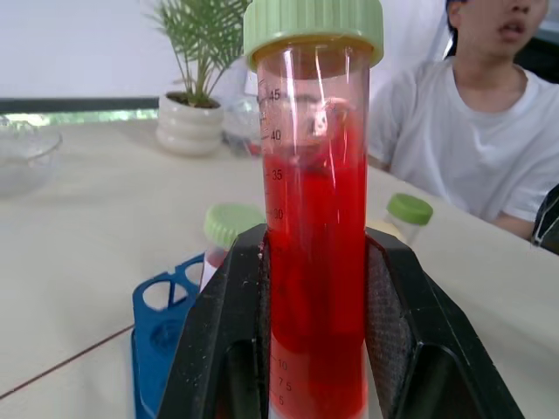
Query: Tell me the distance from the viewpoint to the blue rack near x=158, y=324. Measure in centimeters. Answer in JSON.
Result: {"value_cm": 20.8}
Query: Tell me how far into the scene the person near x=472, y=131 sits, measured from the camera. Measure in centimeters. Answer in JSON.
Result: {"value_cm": 81.5}
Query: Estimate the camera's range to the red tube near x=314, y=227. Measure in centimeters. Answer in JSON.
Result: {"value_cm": 8.2}
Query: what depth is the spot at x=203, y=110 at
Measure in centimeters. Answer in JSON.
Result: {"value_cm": 50.4}
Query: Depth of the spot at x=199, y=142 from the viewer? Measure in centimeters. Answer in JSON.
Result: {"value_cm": 52.1}
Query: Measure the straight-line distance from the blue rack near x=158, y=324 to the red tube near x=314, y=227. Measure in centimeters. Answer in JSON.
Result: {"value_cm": 16.3}
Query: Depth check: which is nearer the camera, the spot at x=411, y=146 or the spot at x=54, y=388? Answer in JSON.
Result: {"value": "spot at x=54, y=388"}
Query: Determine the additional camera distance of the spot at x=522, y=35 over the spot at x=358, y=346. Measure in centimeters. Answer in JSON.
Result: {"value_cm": 62.5}
